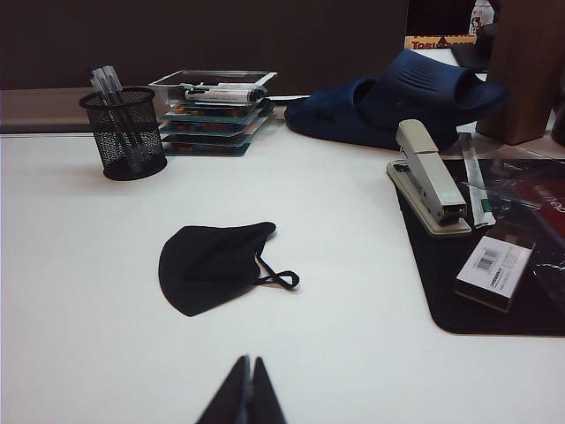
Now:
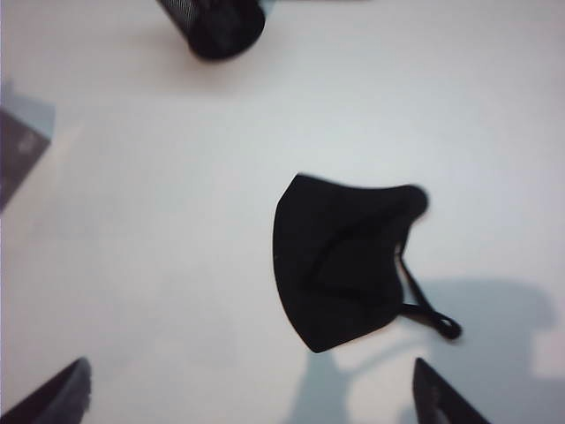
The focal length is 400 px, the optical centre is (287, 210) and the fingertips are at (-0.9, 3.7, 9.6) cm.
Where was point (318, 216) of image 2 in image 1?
[198, 243]
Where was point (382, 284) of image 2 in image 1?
[244, 270]
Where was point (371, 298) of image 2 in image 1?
[235, 278]
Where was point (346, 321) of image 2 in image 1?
[216, 294]
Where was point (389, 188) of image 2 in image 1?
[250, 225]
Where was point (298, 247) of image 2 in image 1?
[181, 260]
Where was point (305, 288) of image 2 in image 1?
[183, 281]
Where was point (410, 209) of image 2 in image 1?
[265, 232]
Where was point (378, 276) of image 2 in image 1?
[241, 266]
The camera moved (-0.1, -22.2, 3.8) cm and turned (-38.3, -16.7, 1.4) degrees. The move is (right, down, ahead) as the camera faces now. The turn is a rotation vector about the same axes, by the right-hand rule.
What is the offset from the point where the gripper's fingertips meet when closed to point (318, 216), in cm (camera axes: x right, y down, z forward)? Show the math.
Same point in image 1: (198, 243)
Lens distortion: small
Without the rotation = (198, 243) rotated by (38.3, 16.7, -1.4) degrees = (312, -54)
Disparity in y = -54 − 216 = -270 px
Pixels from centre = -54 − 210 = -264 px
Depth = (focal length × move down − pixels from centre × move ahead) / disparity = (400 × (-22.2) − (-264) × 3.8) / (-270) = (-8880 − (-1003.2)) / (-270) = -7876.8 / (-270) = 29.2 cm
Right of the camera = (x − centre x) × depth / focal length = (318 − 287) × 29.2 / 400 = 2.3 cm
Down from the camera = (y − centre y) × depth / focal length = (216 − 210) × 29.2 / 400 = 0.4 cm
Offset = (right, down, depth) − fingertips = (2.3, 0.4, 29.2) − (-0.9, 3.7, 9.6) = (3.2, -3.3, 19.6) cm
Between the fingers? no
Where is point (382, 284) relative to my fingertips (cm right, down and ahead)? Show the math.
Same point in image 1: (244, 270)
Lens distortion: small
Without the rotation = (244, 270) rotated by (38.3, 16.7, -1.4) degrees = (367, -23)
Disparity in y = -23 − 284 = -307 px
Pixels from centre = -23 − 210 = -233 px
Depth = (focal length × move down − pixels from centre × move ahead) / disparity = (400 × (-22.2) − (-233) × 3.8) / (-307) = (-8880 − (-885.4)) / (-307) = -7994.6 / (-307) = 26.0 cm
Right of the camera = (x − centre x) × depth / focal length = (382 − 287) × 26.0 / 400 = 6.2 cm
Down from the camera = (y − centre y) × depth / focal length = (284 − 210) × 26.0 / 400 = 4.8 cm
Offset = (right, down, depth) − fingertips = (6.2, 4.8, 26.0) − (-0.9, 3.7, 9.6) = (7.1, 1.1, 16.4) cm
Between the fingers? no
